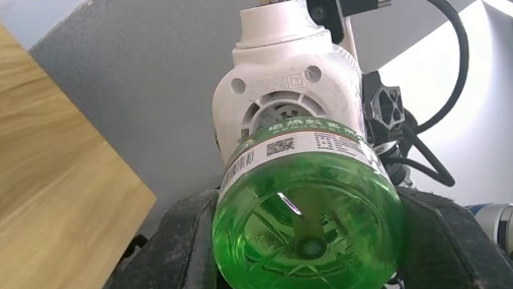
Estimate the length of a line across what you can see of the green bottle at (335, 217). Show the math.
Physical size ≈ 4.0 cm
Edges: (215, 217), (402, 217)
Size in the image = 402 − 215 = 187 px
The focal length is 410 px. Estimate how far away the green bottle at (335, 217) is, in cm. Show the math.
Depth = focal length × physical size / size in the image = 410 × 4.0 / 187 = 8.8 cm
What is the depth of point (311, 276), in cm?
9.4
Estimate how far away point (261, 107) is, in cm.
13.6
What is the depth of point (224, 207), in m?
0.087
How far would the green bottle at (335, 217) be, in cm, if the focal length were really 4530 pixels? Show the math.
Depth = focal length × physical size / size in the image = 4530 × 4.0 / 187 = 96.9 cm
